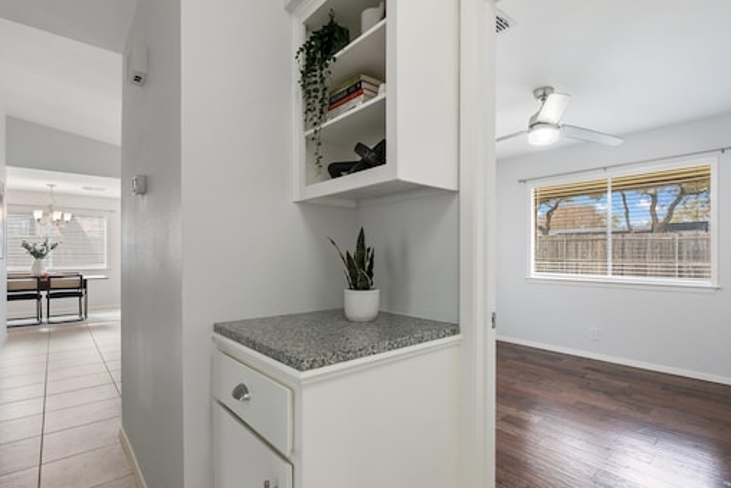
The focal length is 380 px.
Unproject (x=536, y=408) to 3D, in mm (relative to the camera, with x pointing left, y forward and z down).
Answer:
(-1274, 2680, 1222)

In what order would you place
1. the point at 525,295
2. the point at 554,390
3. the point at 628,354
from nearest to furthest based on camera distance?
the point at 554,390
the point at 628,354
the point at 525,295

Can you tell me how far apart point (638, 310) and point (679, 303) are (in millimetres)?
357

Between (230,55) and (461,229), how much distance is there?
3.40 feet

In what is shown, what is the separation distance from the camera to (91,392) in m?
3.23

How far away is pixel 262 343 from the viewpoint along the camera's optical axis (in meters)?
1.07

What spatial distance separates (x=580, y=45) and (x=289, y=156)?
75.5 inches

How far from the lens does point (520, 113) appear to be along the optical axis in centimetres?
331

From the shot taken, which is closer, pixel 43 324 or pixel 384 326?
pixel 384 326

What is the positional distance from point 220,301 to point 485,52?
4.10 feet

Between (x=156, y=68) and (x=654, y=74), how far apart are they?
119 inches

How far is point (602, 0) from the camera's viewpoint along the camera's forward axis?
1.82 metres

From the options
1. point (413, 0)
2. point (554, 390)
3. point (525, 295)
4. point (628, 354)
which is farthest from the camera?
point (525, 295)

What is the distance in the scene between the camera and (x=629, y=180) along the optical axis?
3717mm

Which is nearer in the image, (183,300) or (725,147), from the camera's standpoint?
(183,300)

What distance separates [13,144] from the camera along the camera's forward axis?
518 cm

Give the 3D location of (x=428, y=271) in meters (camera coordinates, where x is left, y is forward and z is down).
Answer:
(-0.24, 1.37, 0.10)

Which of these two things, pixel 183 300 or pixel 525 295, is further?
pixel 525 295

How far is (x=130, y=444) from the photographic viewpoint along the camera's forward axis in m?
2.18

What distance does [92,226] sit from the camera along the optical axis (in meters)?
7.99

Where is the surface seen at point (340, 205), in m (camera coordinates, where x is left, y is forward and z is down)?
(0.10, 1.66, -0.16)

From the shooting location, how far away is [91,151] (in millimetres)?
5816

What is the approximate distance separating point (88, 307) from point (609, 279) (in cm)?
872
